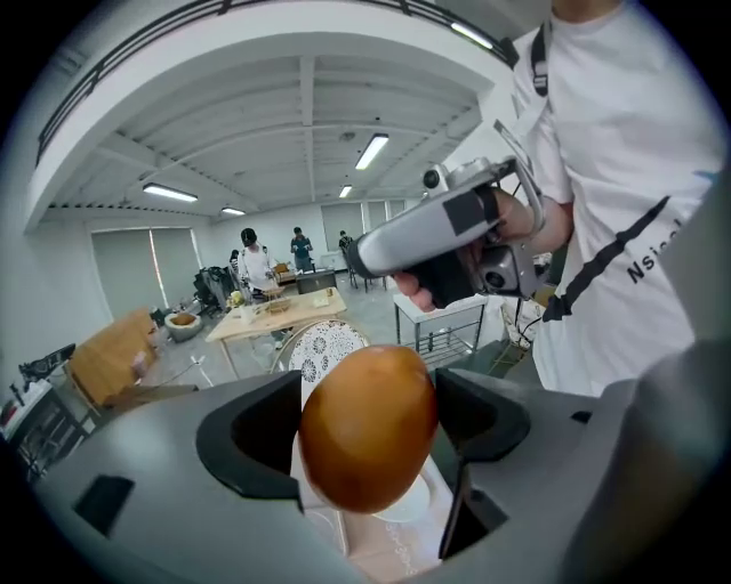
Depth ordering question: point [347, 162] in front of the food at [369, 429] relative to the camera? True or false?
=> False.
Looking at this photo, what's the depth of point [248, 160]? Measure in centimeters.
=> 198.3 cm.
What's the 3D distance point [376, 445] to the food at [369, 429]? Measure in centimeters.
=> 0.9 cm.
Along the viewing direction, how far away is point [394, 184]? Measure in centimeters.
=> 448.2 cm.
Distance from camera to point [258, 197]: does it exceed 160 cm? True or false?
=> True.
